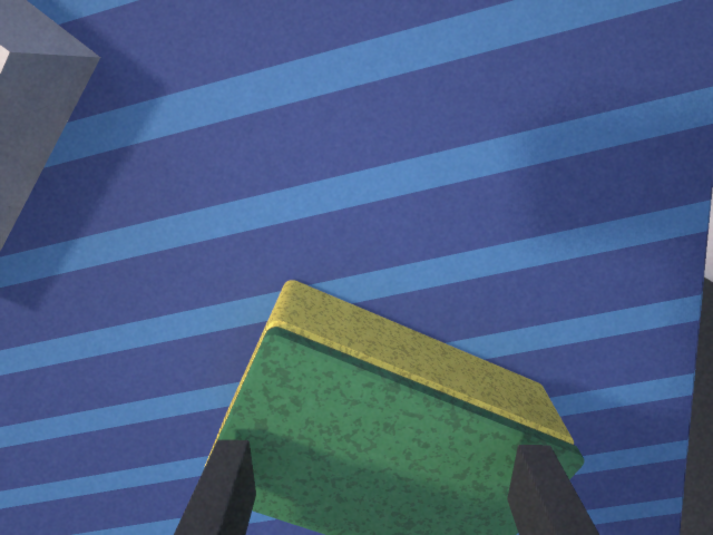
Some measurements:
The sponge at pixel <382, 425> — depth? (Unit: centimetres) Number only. 12.2
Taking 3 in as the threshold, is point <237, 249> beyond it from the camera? Yes
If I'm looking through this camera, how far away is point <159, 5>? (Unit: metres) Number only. 0.111
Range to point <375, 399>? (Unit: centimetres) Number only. 11.8
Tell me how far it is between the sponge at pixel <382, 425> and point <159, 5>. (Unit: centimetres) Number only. 12.7
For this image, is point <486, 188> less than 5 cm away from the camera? No
